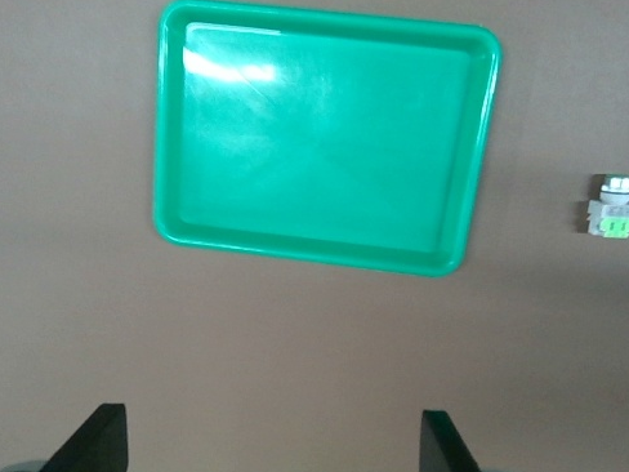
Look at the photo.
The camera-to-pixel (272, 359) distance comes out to 23.8 inches.
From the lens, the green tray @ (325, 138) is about 21.1 inches away.
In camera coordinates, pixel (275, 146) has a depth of 21.3 inches.
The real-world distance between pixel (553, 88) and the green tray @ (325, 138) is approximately 9.3 inches.
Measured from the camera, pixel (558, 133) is 20.6 inches away.
